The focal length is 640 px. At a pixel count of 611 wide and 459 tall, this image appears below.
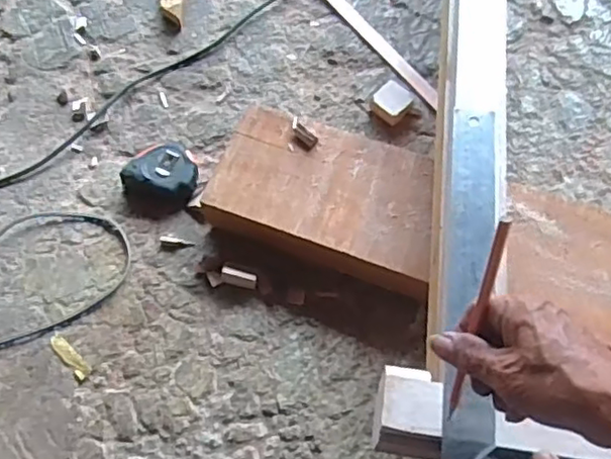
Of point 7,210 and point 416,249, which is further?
point 7,210

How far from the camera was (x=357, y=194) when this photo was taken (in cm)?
73.4

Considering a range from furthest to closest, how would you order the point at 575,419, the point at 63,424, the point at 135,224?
the point at 135,224
the point at 63,424
the point at 575,419

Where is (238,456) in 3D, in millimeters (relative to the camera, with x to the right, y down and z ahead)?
(-69, 230, 666)

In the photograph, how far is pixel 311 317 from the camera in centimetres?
73.3

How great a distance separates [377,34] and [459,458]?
587mm

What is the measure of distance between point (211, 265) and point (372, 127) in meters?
0.278

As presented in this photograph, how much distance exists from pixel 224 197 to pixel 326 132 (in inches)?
5.72

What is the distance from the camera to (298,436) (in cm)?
67.5

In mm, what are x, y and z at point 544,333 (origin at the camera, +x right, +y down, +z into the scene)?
(150, 64, 418)

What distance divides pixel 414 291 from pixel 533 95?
1.152ft

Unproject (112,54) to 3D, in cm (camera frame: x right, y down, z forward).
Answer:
(-27.8, -25.3, 90.0)

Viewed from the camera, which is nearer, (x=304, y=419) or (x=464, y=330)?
(x=464, y=330)

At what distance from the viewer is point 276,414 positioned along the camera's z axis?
2.239ft

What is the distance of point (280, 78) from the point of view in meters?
0.881

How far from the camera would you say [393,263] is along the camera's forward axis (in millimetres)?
692

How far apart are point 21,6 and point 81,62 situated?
0.149 m

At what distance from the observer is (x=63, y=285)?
2.431ft

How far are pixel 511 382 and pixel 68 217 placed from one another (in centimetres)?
56.9

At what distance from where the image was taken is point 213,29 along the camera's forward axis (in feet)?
2.994

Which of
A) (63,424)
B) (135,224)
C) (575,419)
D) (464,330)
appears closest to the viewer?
(575,419)

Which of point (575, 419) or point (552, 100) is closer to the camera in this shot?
point (575, 419)

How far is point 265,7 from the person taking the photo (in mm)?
930
